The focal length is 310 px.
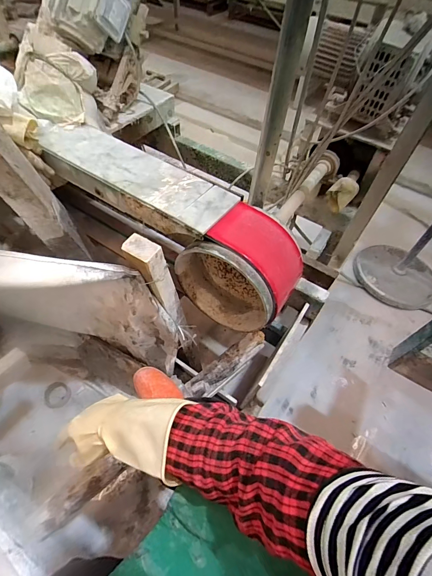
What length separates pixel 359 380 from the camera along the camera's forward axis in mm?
1296

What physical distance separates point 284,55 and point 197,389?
0.920 metres

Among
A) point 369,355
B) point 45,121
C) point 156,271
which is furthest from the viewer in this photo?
point 369,355

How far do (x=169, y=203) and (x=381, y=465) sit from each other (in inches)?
45.01

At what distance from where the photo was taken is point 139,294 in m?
0.746

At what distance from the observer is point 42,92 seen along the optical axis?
2.698ft

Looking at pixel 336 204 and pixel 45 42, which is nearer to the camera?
pixel 45 42

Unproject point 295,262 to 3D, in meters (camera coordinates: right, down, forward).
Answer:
(0.187, -0.060, 0.722)

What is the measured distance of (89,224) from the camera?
1050 mm

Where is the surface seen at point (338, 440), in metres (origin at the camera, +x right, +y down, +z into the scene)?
(0.463, 0.576, 1.177)

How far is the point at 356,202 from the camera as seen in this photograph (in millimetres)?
1091

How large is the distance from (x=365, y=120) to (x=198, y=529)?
1093 millimetres

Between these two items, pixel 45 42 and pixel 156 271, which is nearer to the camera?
pixel 156 271

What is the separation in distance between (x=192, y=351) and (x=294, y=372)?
18.17 inches

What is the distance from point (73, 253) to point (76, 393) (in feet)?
1.903

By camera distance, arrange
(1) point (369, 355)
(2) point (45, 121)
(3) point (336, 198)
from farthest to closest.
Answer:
1. (1) point (369, 355)
2. (3) point (336, 198)
3. (2) point (45, 121)

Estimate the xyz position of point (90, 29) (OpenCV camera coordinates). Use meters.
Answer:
(-0.341, -0.701, 0.821)

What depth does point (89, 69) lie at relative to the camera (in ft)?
2.706

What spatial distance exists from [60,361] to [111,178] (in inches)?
32.08

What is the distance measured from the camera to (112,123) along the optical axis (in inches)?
38.70

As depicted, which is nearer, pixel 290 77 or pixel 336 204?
pixel 290 77

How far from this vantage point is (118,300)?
80.3cm

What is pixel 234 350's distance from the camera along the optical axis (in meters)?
0.908
